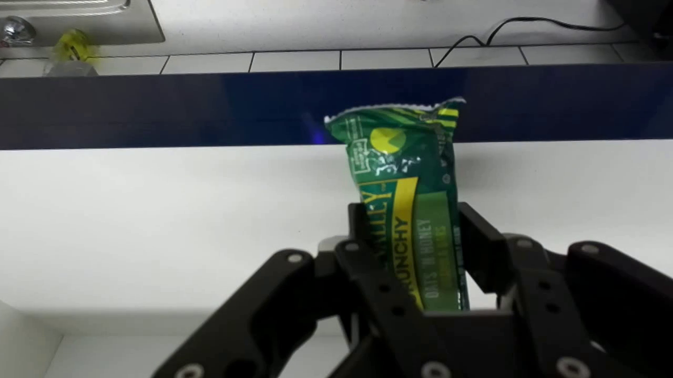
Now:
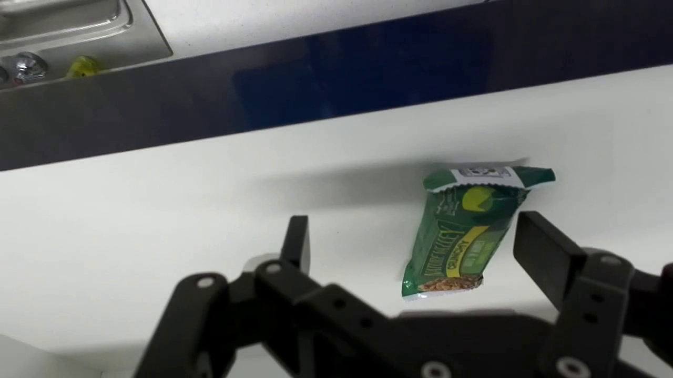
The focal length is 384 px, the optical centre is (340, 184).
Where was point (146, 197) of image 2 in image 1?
[144, 183]
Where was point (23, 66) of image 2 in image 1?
[11, 30]
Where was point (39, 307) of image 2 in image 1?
[22, 266]
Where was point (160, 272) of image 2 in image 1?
[141, 246]
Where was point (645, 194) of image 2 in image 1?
[538, 229]
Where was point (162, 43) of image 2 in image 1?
[156, 29]
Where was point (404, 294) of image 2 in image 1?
hidden
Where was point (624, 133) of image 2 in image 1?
[519, 182]
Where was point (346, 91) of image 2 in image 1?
[317, 123]
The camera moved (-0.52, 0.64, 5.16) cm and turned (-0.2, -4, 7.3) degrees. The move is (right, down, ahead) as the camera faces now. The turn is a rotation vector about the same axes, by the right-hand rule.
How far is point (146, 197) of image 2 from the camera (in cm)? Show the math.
Same point in image 1: (144, 183)
Lens distortion: small
Without the rotation = (144, 183) rotated by (0.2, 4, -7.3) degrees = (178, 204)
Shift in x = 178 - 146 = 32 px
Pixels from centre = 178 - 340 = -162 px
Depth = (focal length * move right - pixels from centre * move ahead) / shift = (384 * (-0.52) - (-162) * 5.16) / 32 = (-199.68 - (-835.92)) / 32 = 636.24 / 32 = 19.9 cm
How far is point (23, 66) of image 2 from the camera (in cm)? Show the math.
Same point in image 1: (11, 30)
Lens distortion: small
Without the rotation = (11, 30) rotated by (0.2, 4, -7.3) degrees = (39, 76)
Shift in x = 39 - 23 = 16 px
Pixels from centre = 39 - 340 = -301 px
Depth = (focal length * move right - pixels from centre * move ahead) / shift = (384 * (-0.52) - (-301) * 5.16) / 16 = (-199.68 - (-1553.16)) / 16 = 1353.48 / 16 = 84.6 cm
